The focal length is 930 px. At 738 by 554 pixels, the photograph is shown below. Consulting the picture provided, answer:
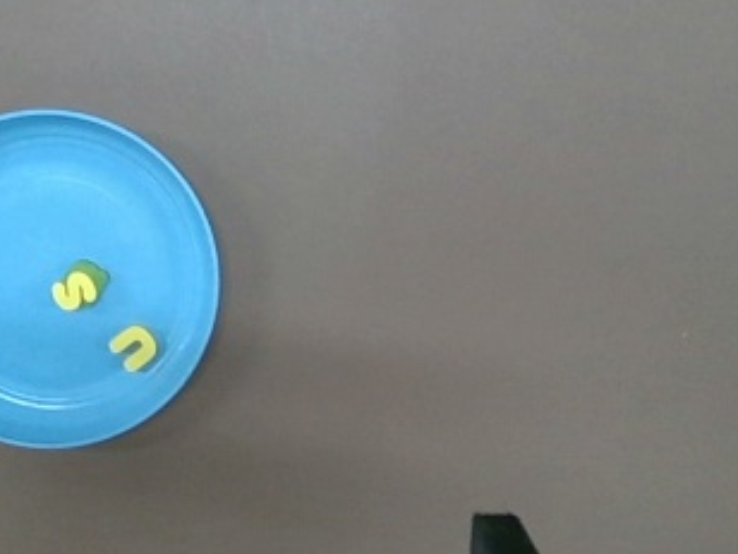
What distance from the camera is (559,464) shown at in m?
0.610

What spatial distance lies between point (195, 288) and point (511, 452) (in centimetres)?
22.2

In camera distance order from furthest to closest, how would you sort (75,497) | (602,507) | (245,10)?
(602,507) > (75,497) > (245,10)

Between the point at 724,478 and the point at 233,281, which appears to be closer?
the point at 233,281

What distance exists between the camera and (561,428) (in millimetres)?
606

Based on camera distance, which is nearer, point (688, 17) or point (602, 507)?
point (688, 17)

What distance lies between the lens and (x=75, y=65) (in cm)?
52.6

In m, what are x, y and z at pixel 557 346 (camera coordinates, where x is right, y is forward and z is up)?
(0.114, 0.596, -0.041)

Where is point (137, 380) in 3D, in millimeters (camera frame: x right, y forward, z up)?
(-139, 553, -61)

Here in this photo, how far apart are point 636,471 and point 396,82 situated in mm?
286

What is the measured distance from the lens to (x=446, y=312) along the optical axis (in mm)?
583

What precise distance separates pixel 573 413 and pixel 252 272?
218mm

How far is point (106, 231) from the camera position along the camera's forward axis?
540mm

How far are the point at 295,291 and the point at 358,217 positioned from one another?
0.059 meters

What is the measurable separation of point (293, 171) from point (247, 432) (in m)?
0.163

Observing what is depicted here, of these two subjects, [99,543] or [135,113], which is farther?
[99,543]

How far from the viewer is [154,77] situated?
53.4 cm

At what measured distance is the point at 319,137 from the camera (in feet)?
1.817

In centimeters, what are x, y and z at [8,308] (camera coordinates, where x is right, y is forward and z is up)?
(-21.6, 53.9, -1.9)

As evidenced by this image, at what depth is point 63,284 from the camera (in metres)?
0.536

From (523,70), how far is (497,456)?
238 millimetres

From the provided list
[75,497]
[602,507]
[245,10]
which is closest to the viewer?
[245,10]

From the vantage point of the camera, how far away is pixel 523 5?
0.557 metres
